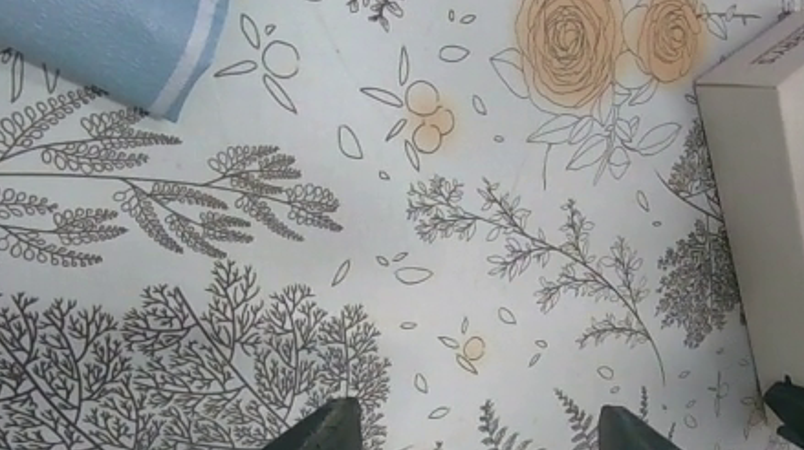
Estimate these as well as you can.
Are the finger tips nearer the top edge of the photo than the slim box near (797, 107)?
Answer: Nope.
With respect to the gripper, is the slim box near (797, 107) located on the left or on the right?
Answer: The lateral correction needed for the slim box near (797, 107) is to the right.
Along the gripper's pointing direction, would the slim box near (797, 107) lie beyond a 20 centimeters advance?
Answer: nope
